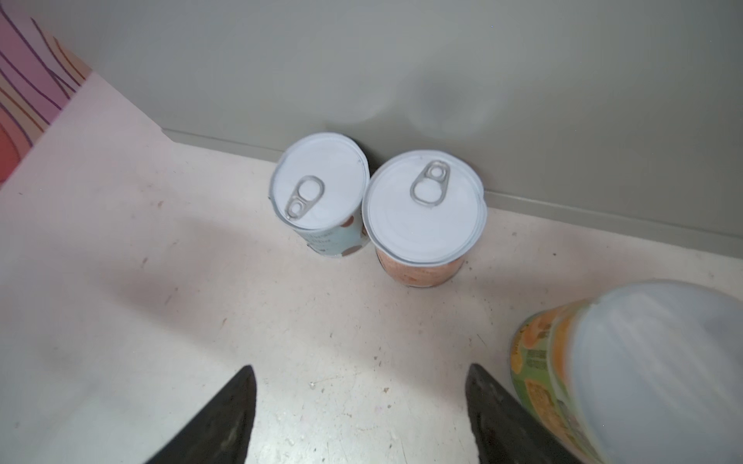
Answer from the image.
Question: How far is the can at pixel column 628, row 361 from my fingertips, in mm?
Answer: 103 millimetres

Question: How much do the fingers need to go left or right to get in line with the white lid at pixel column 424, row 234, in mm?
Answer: 42 millimetres right

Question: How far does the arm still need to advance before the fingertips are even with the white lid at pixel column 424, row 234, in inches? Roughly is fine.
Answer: 3 inches

